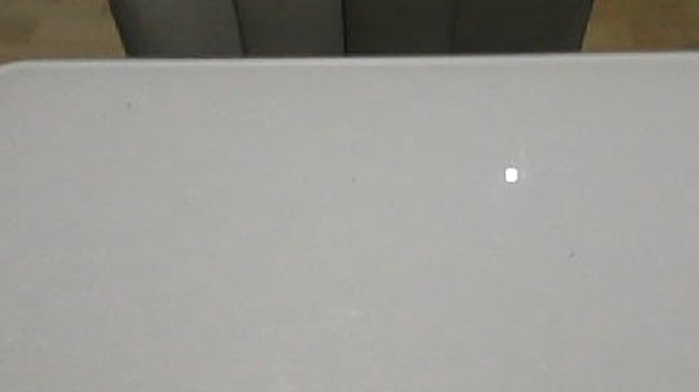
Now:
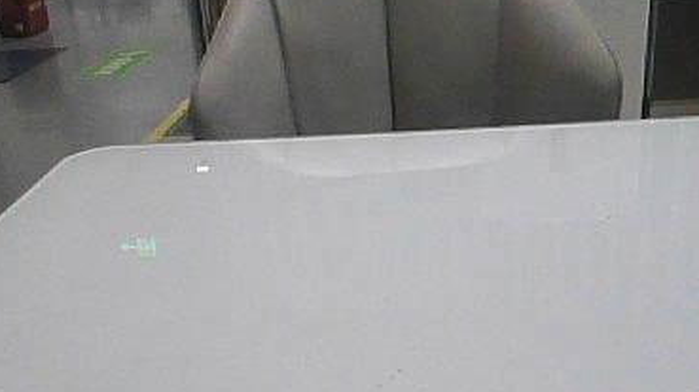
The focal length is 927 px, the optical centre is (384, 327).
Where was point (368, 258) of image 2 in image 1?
[321, 301]
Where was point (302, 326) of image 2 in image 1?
out of view
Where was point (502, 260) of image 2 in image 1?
[460, 314]
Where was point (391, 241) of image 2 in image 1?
[345, 270]
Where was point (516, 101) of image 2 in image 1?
out of view
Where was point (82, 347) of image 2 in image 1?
out of view
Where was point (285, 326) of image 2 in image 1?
out of view
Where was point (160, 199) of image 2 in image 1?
[91, 166]
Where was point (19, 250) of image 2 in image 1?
out of view
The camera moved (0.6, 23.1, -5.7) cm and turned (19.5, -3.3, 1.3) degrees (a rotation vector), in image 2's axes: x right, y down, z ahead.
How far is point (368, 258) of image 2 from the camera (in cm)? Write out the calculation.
Match in image 1: (321, 301)
Lens distortion: small
With the camera's turn undone = (321, 301) rotated by (-19.5, 3.3, -1.3) degrees = (376, 627)
Disparity in y = 627 - 258 = 369 px
Pixels from centre = 627 - 327 = 300 px
Depth = (focal length * move down - pixels from centre * move ahead) / disparity = (927 * 23.1 - 300 * (-5.7)) / 369 = (21413.7 - (-1710)) / 369 = 23123.7 / 369 = 62.7 cm
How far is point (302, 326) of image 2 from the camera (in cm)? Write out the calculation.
Match in image 1: out of view, so can't triangulate
Estimated depth: about 54.4 cm
